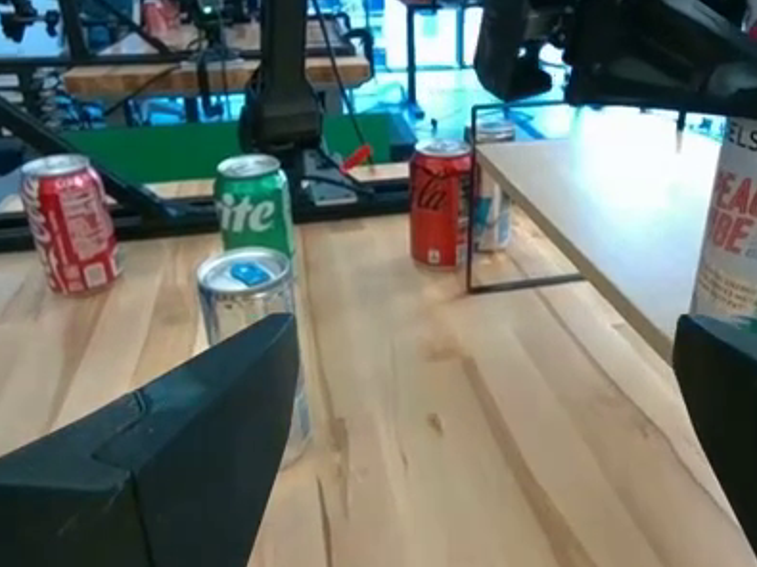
If a marble started at the green can located at <252, 184> and rolled straight toward the right edge of the photo, would it cross the photo's centre line?
yes
An instruction says 'move ___ from the green can located at <252, 184> to reach the red can located at <60, 181>' in the camera's view. Which word would make it wrong, left or right?
right
